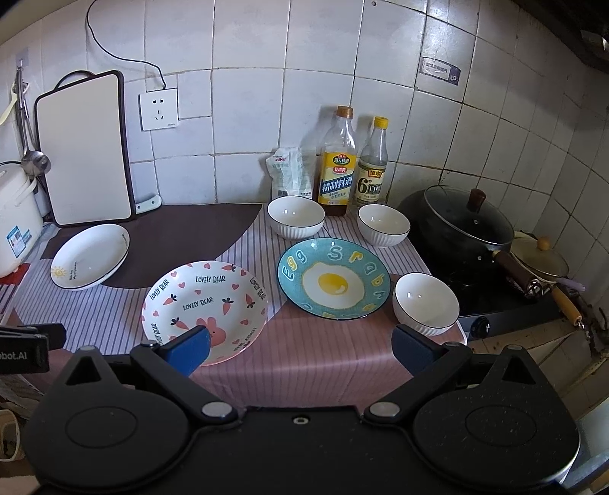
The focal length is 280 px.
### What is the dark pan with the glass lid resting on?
It is resting on the black stove.

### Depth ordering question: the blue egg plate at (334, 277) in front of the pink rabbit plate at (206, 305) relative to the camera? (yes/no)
No

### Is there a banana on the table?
No, there is no banana on the table.

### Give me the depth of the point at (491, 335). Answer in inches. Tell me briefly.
23.0in or so.

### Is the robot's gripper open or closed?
The gripper is open, with its two fingers wide apart.

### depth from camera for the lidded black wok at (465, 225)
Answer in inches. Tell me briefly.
20.7in from the camera.

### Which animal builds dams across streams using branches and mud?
A beaver

